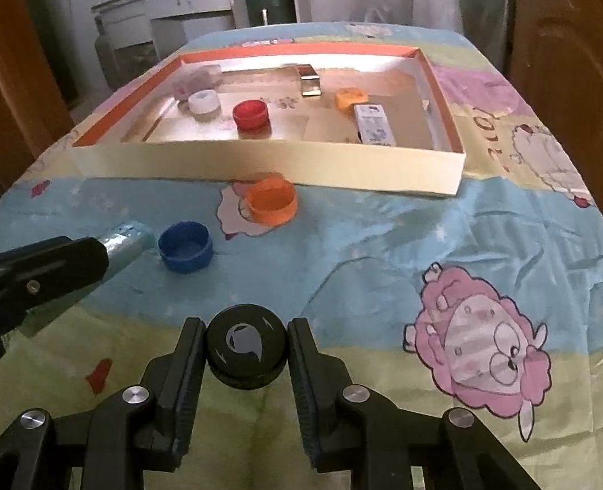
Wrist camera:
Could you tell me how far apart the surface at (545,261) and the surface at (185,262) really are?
Approx. 0.208 m
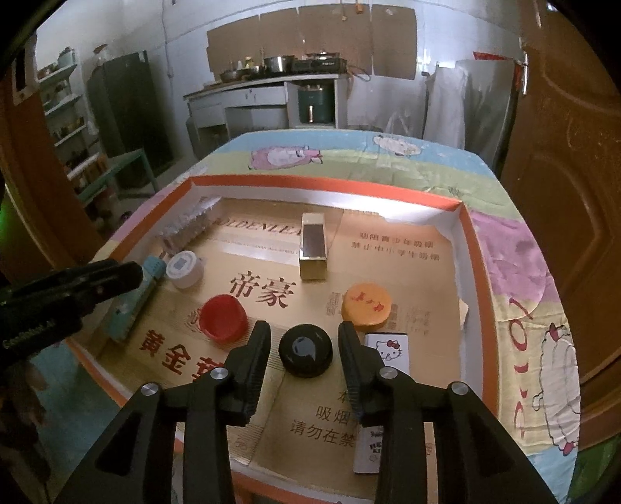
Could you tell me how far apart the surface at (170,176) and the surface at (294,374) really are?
Approx. 2.525 m
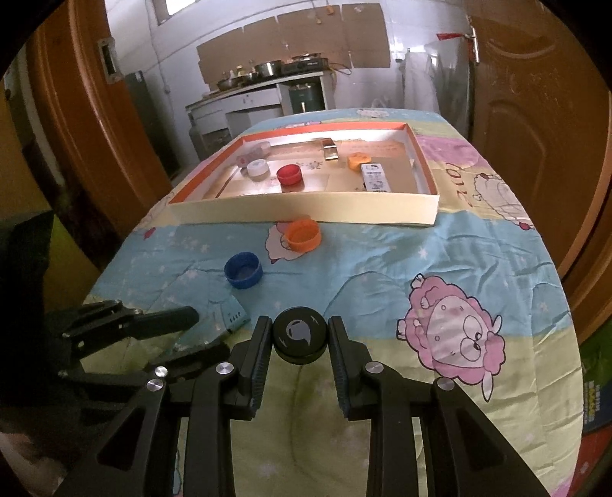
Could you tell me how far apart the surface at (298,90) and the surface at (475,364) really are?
Approx. 1.893 m
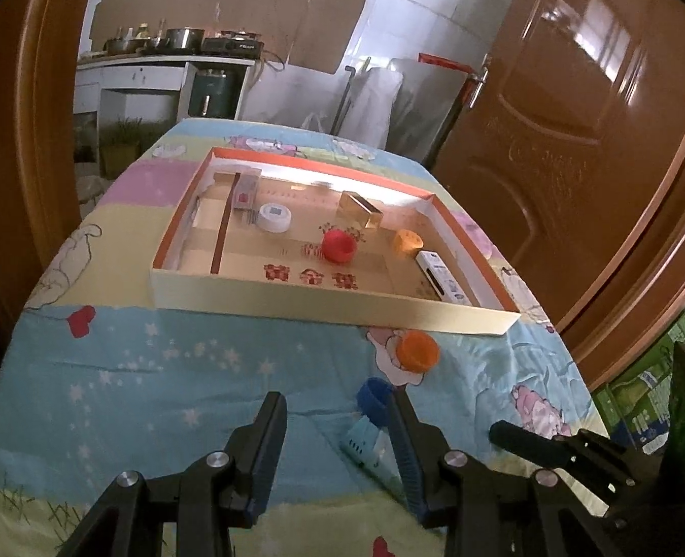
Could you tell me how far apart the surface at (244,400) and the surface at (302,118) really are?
Approx. 2.109 m
